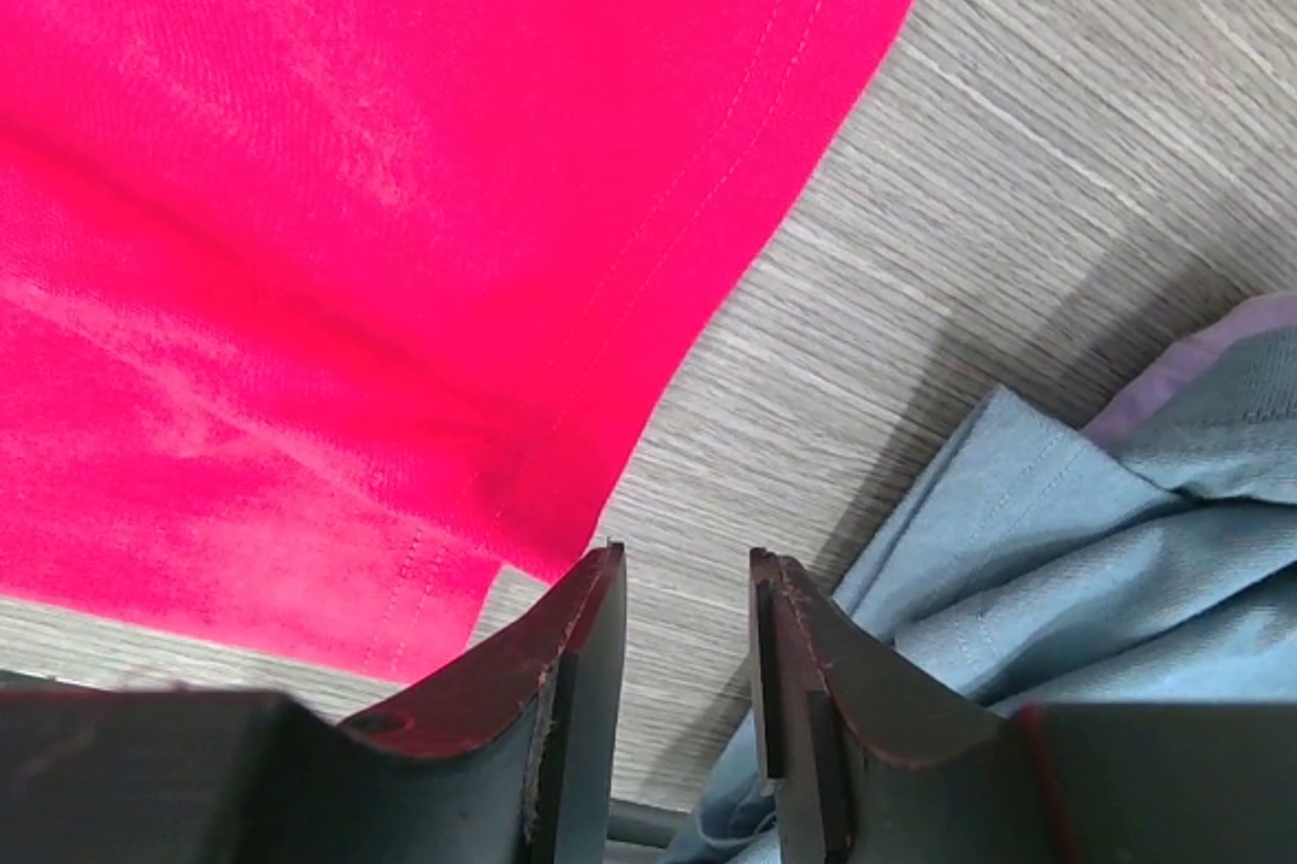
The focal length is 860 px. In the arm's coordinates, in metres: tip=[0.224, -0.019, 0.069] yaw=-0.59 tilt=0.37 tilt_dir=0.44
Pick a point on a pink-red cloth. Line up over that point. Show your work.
Pink-red cloth: at (379, 220)
Where the gripper would land: (646, 409)
Error right in the picture: about -0.047 m
Error up in the picture: about 0.052 m
Picture right, in the arm's axes = (cos(yaw), sin(yaw)) = (cos(-0.59), sin(-0.59)) = (0.831, -0.556)
Picture up, in the arm's axes = (-sin(yaw), cos(yaw)) = (0.556, 0.831)
Move = error right * picture right + error up * picture up = -0.047 * (0.831, -0.556) + 0.052 * (0.556, 0.831) = (-0.010, 0.069) m
Target = tip + move = (0.224, -0.019) + (-0.010, 0.069) = (0.214, 0.050) m
Distance to move = sqrt((-0.010)^2 + 0.069^2) = 0.070 m
Lined up before the move (within 0.02 m)? 0.070 >= 0.02, so no
